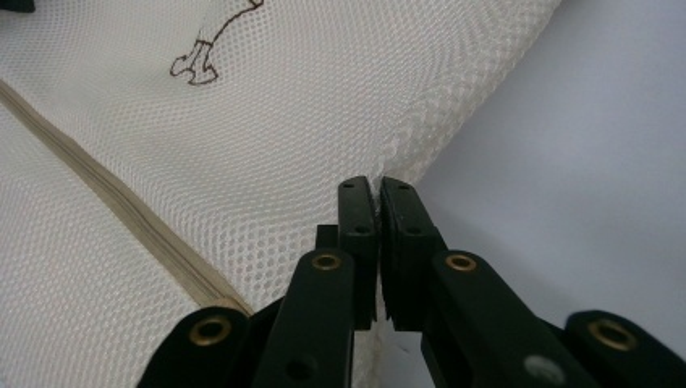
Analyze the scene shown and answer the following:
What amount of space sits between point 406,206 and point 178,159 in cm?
14.7

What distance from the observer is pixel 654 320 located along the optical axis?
0.360 feet

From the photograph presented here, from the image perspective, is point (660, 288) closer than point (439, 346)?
No

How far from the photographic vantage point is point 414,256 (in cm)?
7.7

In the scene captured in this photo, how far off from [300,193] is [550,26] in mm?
148

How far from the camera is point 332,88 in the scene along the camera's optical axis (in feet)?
0.580

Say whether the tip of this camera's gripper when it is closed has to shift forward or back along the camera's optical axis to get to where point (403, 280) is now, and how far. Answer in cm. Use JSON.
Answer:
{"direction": "back", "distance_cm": 3.5}

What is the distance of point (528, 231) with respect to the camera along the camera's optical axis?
0.131 meters

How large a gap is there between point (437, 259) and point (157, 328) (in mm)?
123

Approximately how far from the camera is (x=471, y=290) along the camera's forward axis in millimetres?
63

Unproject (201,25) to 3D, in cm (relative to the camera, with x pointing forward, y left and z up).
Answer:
(22.6, 9.1, 10.9)

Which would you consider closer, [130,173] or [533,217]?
[533,217]

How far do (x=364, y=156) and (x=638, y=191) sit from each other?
103 mm

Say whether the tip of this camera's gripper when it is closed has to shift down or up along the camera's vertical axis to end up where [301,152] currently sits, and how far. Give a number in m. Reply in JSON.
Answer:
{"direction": "up", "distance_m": 0.026}

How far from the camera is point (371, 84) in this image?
16.7cm

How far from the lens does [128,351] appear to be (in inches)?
5.47

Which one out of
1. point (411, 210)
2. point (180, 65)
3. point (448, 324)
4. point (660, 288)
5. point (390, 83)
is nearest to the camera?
point (448, 324)

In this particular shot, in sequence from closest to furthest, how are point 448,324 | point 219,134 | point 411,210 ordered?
point 448,324
point 411,210
point 219,134

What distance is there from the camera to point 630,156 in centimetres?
13.4

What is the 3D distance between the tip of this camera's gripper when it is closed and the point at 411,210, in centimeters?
2.7

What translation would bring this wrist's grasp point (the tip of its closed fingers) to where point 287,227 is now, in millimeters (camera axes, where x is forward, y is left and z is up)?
(32, 31, -7)

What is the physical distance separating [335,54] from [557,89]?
106 mm

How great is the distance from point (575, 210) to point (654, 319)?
0.133 feet

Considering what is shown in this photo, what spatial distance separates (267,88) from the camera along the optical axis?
0.631 feet

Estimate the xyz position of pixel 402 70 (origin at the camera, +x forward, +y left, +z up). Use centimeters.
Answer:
(16.2, -2.8, 5.7)

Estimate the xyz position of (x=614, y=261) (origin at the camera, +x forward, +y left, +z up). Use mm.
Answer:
(120, -93, -23)

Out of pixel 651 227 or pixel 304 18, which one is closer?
pixel 651 227
